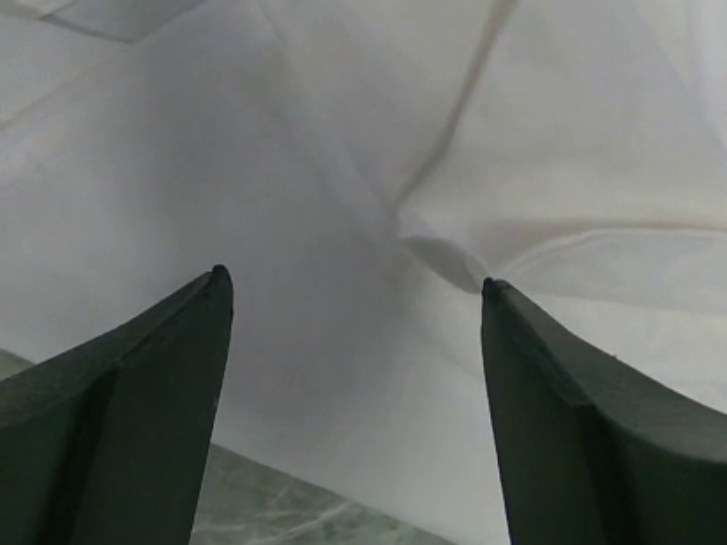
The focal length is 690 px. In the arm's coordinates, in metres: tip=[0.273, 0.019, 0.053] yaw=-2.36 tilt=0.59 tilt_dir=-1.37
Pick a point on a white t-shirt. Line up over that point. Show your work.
White t-shirt: at (599, 44)
Going straight down, the gripper lands at: (306, 214)
Offset right in the image ≈ 0.084 m
Offset up in the image ≈ 0.042 m
Image right, in the arm's axes = (cos(yaw), sin(yaw)) = (cos(-2.36), sin(-2.36)) = (-0.710, -0.704)
Image up, in the arm's axes = (-sin(yaw), cos(yaw)) = (0.704, -0.710)
Move = offset right · image right + offset up · image up = 0.084 · (-0.710, -0.704) + 0.042 · (0.704, -0.710) = (-0.030, -0.089) m
Target = tip + move = (0.273, 0.019) + (-0.030, -0.089) = (0.243, -0.070) m
Length of the move = √((-0.030)² + (-0.089)²) = 0.094 m
Already lined up (within 0.02 m)? 0.094 ≥ 0.02, so no
